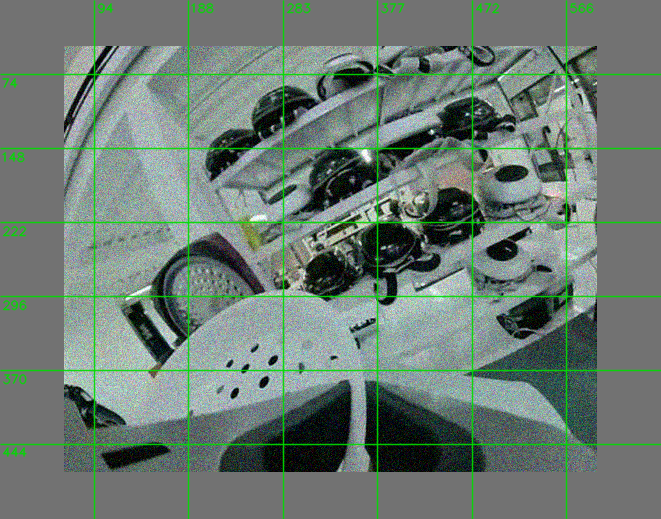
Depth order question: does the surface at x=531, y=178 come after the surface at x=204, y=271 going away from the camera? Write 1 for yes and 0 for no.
1

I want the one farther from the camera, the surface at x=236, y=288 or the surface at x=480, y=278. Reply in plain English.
The surface at x=480, y=278.

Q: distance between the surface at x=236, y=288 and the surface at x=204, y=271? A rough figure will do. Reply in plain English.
Looks like 7 cm.

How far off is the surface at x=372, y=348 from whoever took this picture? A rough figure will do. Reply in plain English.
The depth is 123 cm.

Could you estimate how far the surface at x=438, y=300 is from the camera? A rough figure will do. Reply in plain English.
The surface at x=438, y=300 sits about 130 cm away.

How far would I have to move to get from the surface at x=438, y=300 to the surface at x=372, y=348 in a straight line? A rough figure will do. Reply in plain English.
~56 cm

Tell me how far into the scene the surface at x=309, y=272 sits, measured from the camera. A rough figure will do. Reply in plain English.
Its depth is about 126 cm.

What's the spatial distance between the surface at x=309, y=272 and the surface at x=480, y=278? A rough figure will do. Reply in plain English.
Somewhere around 105 cm.

